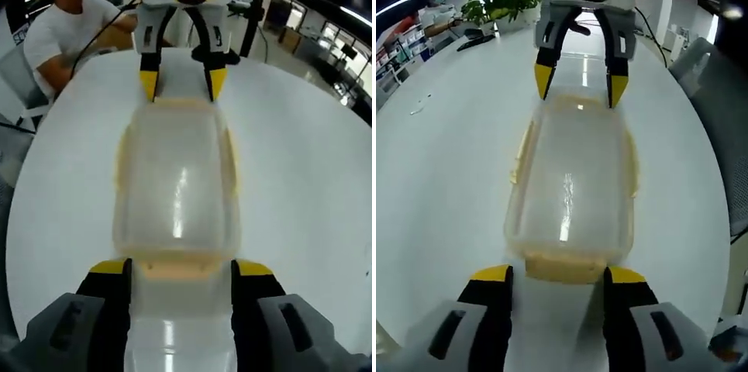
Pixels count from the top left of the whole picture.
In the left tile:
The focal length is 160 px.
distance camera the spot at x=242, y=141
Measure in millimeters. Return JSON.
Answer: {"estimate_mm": 176}
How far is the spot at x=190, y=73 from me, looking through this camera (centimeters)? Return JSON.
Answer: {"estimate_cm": 22.6}
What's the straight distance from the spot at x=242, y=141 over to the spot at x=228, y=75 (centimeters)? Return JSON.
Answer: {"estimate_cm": 15.7}
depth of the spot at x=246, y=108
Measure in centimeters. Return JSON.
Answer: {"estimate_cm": 20.1}
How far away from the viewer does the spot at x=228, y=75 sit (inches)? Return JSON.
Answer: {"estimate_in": 9.3}
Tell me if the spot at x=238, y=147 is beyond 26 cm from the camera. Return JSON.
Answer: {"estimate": false}
